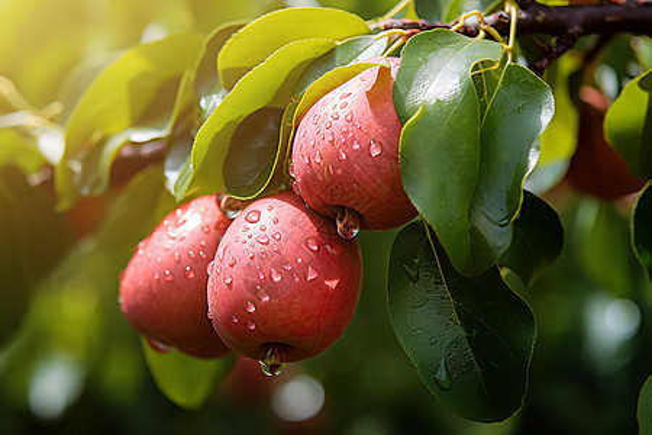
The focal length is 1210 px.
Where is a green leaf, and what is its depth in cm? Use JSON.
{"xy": [444, 135], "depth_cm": 47.0}
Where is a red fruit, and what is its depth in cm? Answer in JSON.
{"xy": [283, 282], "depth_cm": 49.8}
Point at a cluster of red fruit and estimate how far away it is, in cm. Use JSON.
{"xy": [277, 241], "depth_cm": 50.3}
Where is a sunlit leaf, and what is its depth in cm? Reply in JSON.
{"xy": [460, 328], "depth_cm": 51.8}
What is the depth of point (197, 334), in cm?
56.6
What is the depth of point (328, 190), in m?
0.500
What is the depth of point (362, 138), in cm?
48.9
